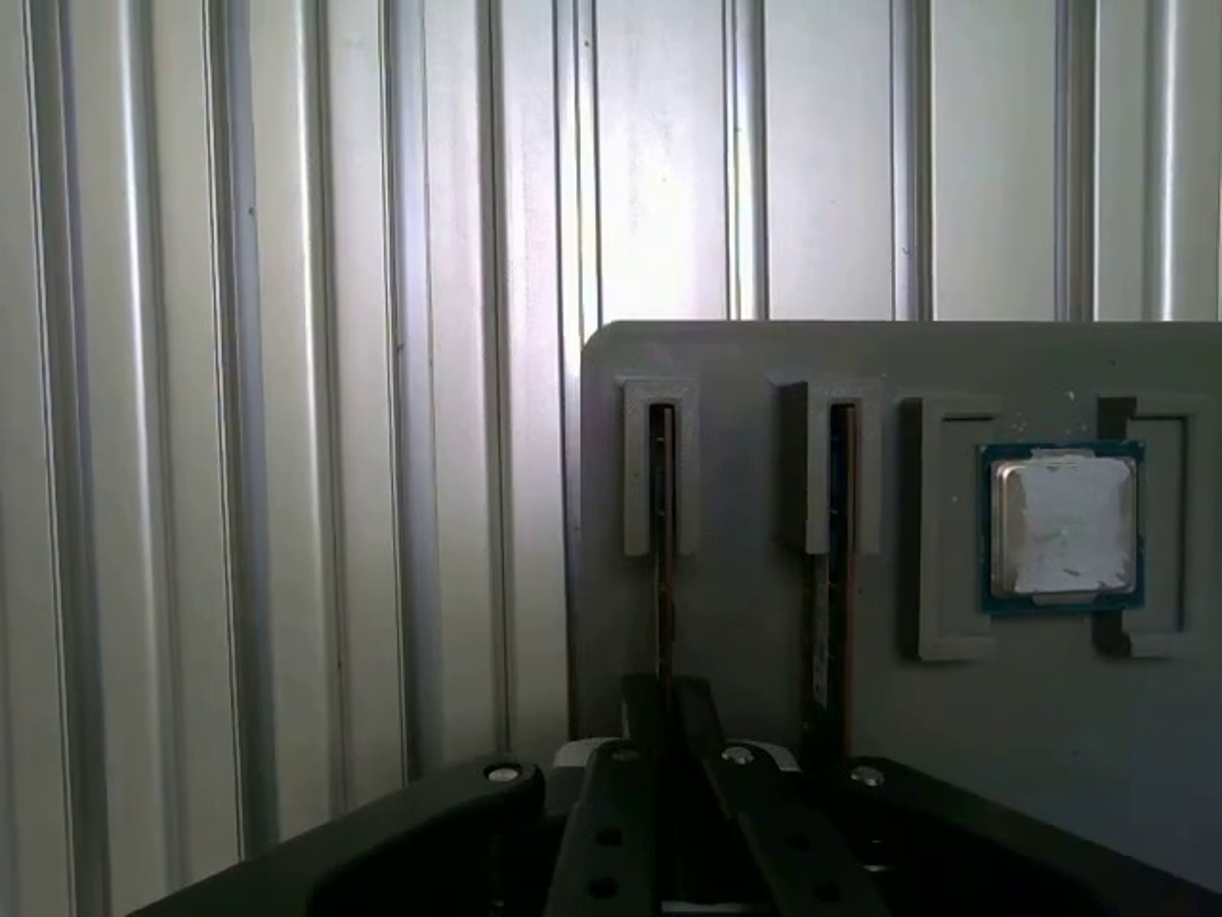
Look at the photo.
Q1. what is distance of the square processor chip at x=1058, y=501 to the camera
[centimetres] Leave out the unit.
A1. 15.9

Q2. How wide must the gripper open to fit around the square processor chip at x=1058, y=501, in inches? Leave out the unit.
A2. 1.4

